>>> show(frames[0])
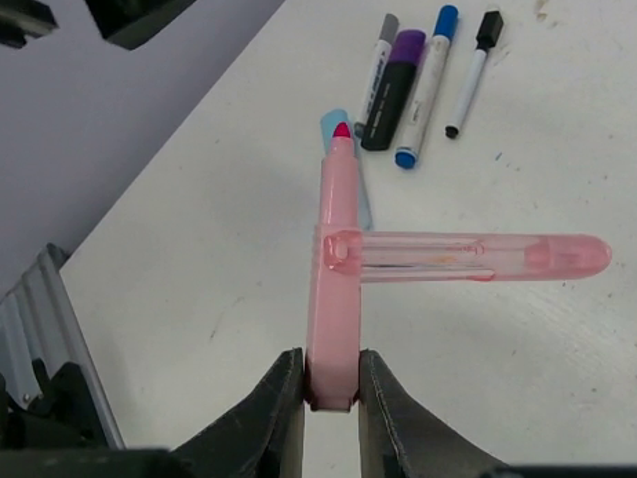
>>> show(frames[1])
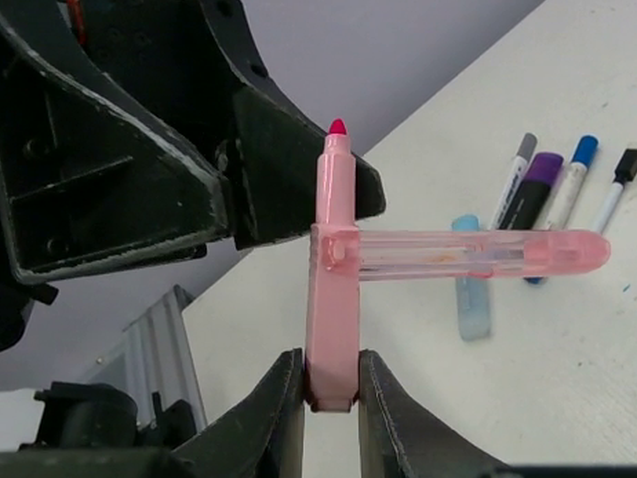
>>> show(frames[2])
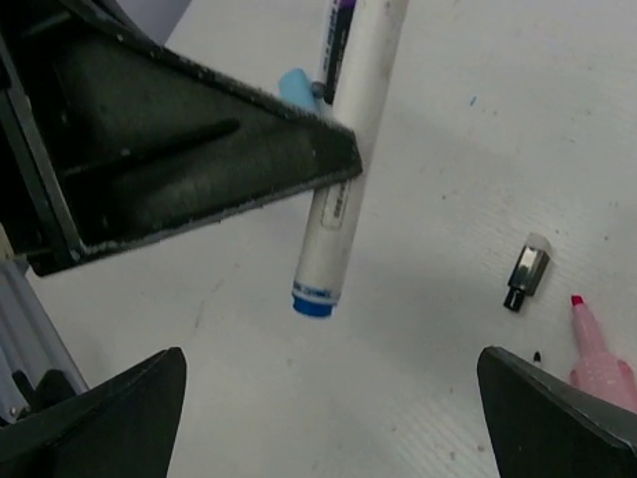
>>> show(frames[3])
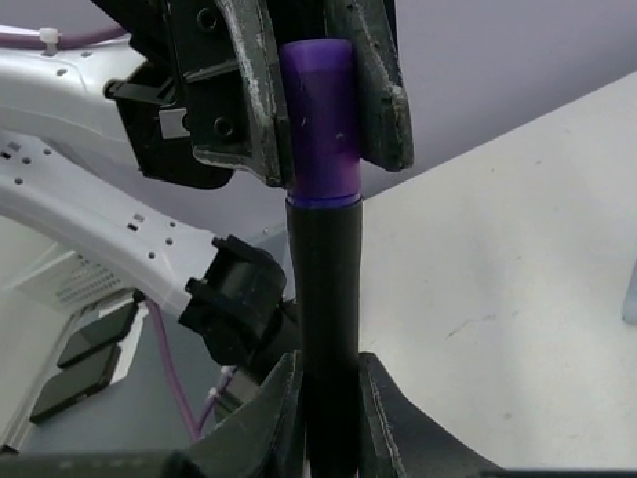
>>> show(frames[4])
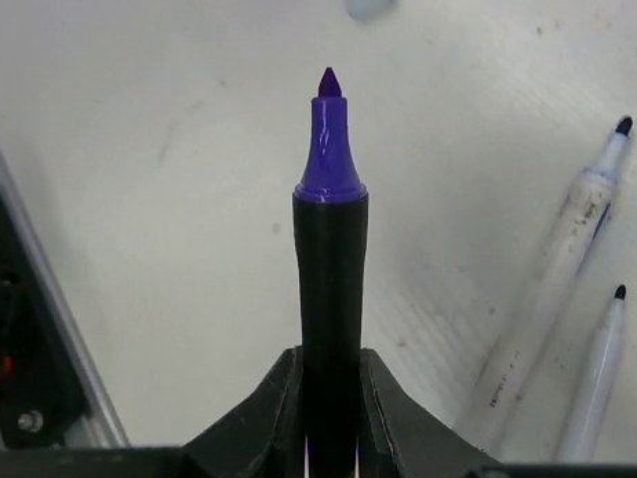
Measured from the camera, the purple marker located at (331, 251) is 11.1 cm away.
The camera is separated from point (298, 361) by 12.7 cm.
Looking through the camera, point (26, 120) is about 40.1 cm away.
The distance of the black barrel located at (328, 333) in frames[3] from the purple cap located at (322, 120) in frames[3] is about 4.5 cm.
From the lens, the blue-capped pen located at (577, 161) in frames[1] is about 44.2 cm away.
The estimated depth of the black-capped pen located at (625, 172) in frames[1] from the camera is 41.0 cm.
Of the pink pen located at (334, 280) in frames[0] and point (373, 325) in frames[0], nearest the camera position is the pink pen located at (334, 280) in frames[0].
